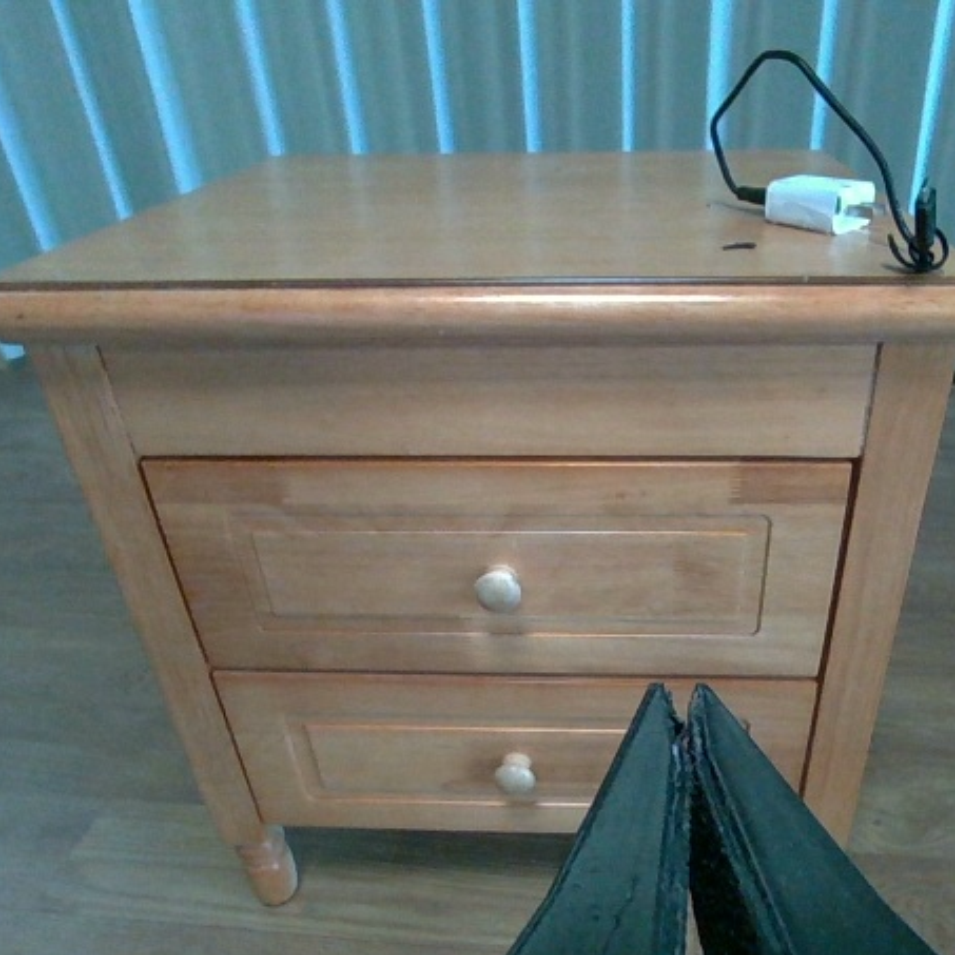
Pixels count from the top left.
The span of the white plug-like box along its longest direction is 6 centimeters.
The span of the drawer at (315, 563) along its longest direction is 37 centimeters.
From the lens, the round knob at (496, 589) is about 45 centimeters away.
The camera is separated from the drawer at (315, 563) by 47 centimeters.
